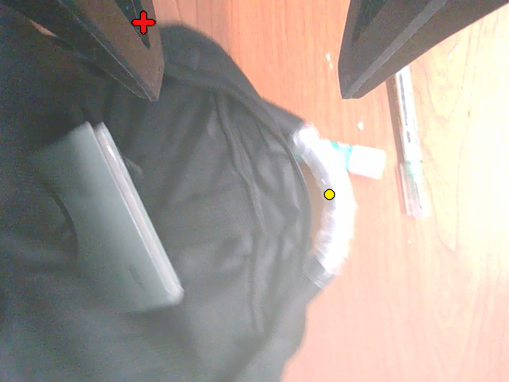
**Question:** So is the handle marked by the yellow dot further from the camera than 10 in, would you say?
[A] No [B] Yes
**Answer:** A

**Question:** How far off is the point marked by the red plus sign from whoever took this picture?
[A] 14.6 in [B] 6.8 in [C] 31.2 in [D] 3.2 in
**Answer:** D

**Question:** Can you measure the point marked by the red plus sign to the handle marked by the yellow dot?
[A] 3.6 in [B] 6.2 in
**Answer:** B

